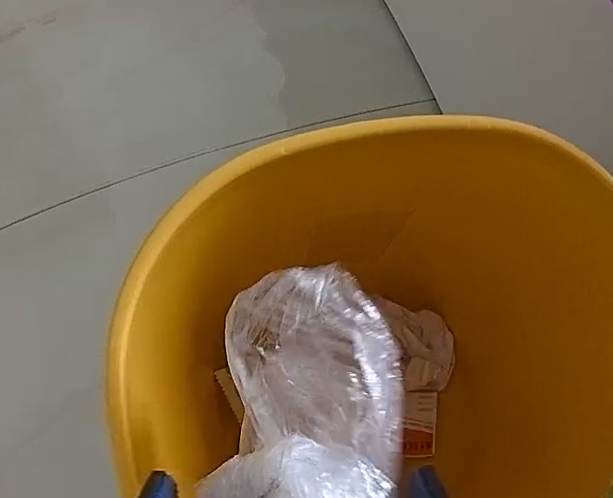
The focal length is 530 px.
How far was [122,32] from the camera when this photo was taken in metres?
0.60

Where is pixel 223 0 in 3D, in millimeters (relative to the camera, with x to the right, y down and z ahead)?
(-104, -330, 629)

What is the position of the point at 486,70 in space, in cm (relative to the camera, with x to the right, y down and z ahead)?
(17.9, -18.6, 49.0)

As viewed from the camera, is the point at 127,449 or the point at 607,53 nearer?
the point at 127,449

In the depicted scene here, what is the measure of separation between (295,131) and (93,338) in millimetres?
314

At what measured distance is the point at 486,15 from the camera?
0.46m

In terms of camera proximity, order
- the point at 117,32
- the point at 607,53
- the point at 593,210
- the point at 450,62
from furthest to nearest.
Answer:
1. the point at 117,32
2. the point at 450,62
3. the point at 607,53
4. the point at 593,210

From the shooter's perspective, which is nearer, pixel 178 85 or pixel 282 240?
pixel 282 240

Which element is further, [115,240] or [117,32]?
[117,32]

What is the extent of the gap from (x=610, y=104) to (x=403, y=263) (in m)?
0.21

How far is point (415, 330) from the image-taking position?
13.85 inches

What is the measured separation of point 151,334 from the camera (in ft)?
0.56

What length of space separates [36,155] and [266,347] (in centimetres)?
54.7

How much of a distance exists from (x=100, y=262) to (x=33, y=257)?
79mm

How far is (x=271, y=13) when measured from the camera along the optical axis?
2.067 feet

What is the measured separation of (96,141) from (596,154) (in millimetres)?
505

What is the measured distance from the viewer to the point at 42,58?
583mm

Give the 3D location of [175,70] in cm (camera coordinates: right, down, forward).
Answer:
(-15.3, -21.9, 59.4)

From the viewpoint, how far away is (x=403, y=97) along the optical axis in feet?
2.02

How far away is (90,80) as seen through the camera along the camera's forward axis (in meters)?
0.58

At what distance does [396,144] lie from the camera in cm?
18.0

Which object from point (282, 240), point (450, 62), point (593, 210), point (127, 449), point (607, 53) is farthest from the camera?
point (450, 62)

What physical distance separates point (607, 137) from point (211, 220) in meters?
0.33
